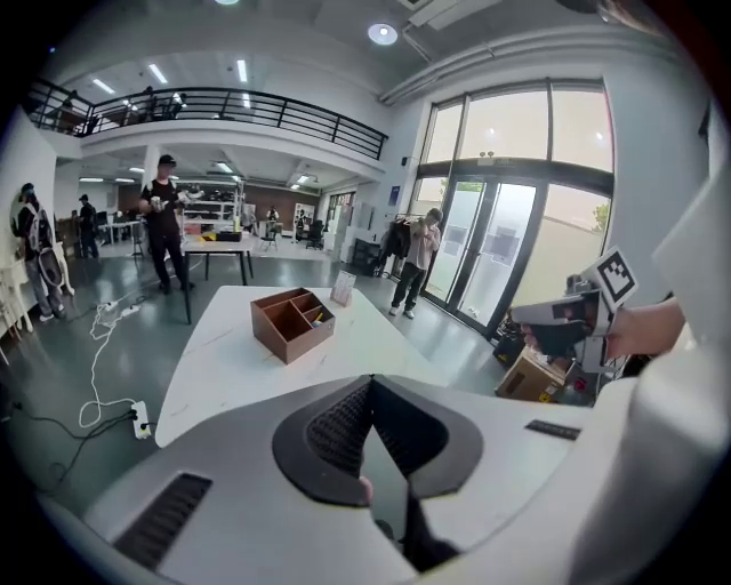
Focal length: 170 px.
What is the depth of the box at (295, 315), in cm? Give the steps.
Physical size ≈ 22.4 cm
Endpoints: (258, 340), (320, 300)
Apparent size = √((320 − 258)² + (340 − 300)²) = 74 px
Depth = focal length × physical size / apparent size = 170 × 22.4 / 74 = 51.5 cm
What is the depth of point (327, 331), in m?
0.523
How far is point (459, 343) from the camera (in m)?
2.105
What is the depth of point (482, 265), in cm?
241.9
